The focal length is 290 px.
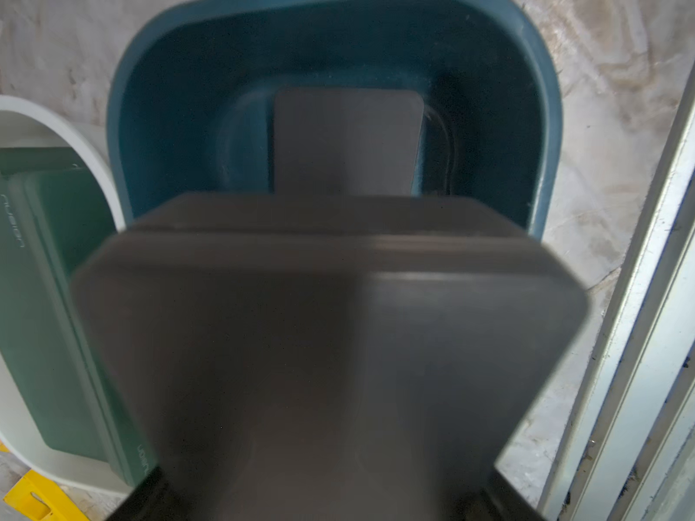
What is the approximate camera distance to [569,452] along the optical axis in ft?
0.692

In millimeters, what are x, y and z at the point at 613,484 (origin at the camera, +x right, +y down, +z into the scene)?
(182, 145, 215)

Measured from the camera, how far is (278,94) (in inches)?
5.26

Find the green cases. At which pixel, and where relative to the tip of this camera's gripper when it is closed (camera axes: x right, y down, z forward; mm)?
(0, 280), offset (-199, -43, 63)

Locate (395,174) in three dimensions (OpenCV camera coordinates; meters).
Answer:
(0.021, -0.037, 0.138)

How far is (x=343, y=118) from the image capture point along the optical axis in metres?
0.133

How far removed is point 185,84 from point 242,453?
137 mm

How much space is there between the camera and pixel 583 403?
0.647 ft

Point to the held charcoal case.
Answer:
(329, 342)

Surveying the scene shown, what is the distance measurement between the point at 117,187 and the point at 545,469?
12.25 inches

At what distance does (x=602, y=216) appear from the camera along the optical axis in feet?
0.529

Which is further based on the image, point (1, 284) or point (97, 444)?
point (97, 444)

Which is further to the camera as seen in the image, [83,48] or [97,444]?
[97,444]

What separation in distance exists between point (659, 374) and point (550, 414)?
0.060 meters

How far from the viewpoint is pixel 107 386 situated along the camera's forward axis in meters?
0.155

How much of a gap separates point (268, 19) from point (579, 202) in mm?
163

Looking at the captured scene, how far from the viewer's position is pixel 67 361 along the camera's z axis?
0.171 metres

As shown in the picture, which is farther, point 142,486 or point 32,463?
point 32,463

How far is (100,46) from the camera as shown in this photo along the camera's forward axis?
16.3 centimetres
